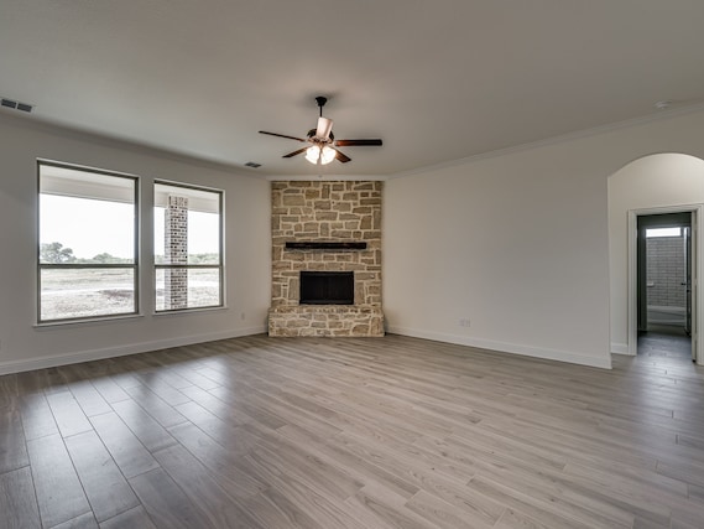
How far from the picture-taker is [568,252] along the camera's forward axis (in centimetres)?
478

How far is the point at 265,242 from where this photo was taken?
6.58 metres

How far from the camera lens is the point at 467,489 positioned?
2.02 metres

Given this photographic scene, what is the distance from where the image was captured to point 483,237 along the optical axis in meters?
5.54

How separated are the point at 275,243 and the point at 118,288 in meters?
2.68

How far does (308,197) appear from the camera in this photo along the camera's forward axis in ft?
21.7

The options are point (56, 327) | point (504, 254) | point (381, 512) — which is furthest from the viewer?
point (504, 254)

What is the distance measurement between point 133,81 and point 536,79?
3.66 m

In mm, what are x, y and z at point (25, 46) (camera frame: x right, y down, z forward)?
(-2517, -1676, 2586)

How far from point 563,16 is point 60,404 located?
505 cm

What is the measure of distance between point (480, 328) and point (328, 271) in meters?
2.79

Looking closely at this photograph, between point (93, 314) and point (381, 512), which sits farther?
point (93, 314)

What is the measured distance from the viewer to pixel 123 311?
16.0 ft

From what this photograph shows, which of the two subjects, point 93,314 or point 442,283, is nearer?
point 93,314

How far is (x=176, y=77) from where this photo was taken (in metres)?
3.08

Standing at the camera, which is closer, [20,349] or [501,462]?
[501,462]

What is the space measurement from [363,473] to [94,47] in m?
3.63

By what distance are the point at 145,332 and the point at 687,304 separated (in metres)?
8.77

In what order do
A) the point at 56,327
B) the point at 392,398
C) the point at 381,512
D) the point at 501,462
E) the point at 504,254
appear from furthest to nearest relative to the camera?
the point at 504,254, the point at 56,327, the point at 392,398, the point at 501,462, the point at 381,512

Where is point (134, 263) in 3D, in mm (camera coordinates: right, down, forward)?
(-3173, -17, 4962)

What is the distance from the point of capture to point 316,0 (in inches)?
87.3

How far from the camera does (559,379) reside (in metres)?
4.02

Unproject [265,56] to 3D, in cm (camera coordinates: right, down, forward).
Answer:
(-70, -167, 279)
